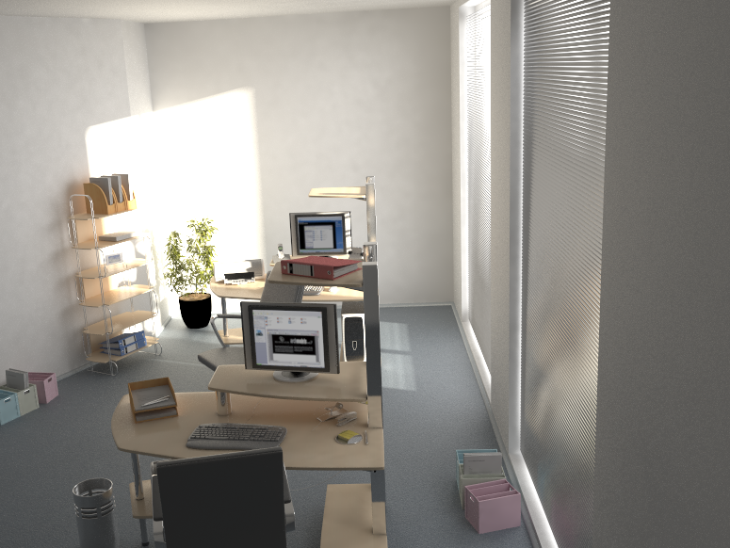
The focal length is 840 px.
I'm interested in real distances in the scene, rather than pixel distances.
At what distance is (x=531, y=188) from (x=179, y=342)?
14.5 ft

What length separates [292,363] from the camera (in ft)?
14.3

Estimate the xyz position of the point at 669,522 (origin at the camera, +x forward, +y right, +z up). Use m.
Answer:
(2.37, 0.85, -0.69)

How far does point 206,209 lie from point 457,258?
8.61 ft

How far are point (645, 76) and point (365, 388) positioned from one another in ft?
7.48

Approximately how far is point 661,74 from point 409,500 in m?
3.23

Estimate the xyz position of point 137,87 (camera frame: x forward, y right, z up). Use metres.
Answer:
(7.84, -2.16, 1.77)

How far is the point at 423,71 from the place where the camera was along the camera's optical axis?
27.1 ft

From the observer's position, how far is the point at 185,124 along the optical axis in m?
8.41

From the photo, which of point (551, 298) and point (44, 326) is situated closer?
point (551, 298)

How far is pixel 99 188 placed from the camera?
690 centimetres

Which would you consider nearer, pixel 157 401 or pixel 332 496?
pixel 157 401

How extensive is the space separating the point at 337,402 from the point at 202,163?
480cm

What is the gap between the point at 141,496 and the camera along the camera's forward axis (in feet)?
14.5

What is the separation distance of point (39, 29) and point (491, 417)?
15.3 feet

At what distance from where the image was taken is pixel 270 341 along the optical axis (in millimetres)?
4360

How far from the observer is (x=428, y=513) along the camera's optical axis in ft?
15.6

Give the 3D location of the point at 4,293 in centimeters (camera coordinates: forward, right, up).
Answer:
(648, -286, -15)

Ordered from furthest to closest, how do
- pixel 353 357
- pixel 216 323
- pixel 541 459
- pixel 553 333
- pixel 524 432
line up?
pixel 216 323, pixel 353 357, pixel 524 432, pixel 541 459, pixel 553 333

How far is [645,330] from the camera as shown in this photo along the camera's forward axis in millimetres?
2520

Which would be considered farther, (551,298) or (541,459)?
(541,459)

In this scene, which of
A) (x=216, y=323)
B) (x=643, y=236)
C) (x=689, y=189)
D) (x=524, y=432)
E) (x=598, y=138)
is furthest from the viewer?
(x=216, y=323)

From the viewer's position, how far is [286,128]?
8414 mm
